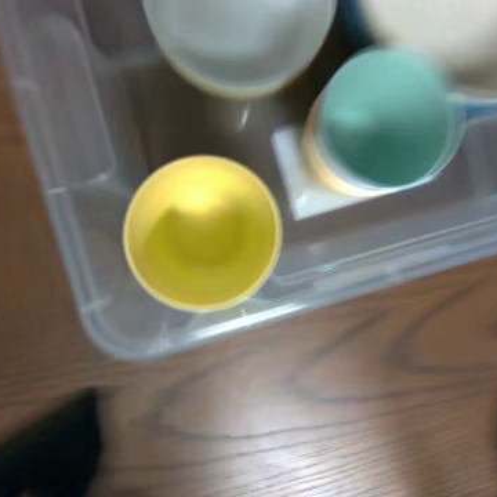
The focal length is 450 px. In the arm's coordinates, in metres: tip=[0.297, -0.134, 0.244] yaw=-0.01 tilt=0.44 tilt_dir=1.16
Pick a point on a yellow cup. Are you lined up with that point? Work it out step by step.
Yellow cup: at (203, 221)
Where the gripper would land: (243, 304)
Gap right in the image ~ -0.020 m
Gap up in the image ~ 0.041 m
Image right, in the arm's axes = (cos(yaw), sin(yaw)) = (cos(-0.01), sin(-0.01)) = (1.000, -0.010)
Image up, in the arm's axes = (-sin(yaw), cos(yaw)) = (0.010, 1.000)
Move = gap right * image right + gap up * image up = -0.020 * (1.000, -0.010) + 0.041 * (0.010, 1.000) = (-0.020, 0.041) m
Target = tip + move = (0.297, -0.134) + (-0.020, 0.041) = (0.277, -0.093) m
Length of the move = sqrt((-0.020)**2 + 0.041**2) = 0.046 m
Lined up (within 0.02 m)? 0.046 >= 0.02, so no
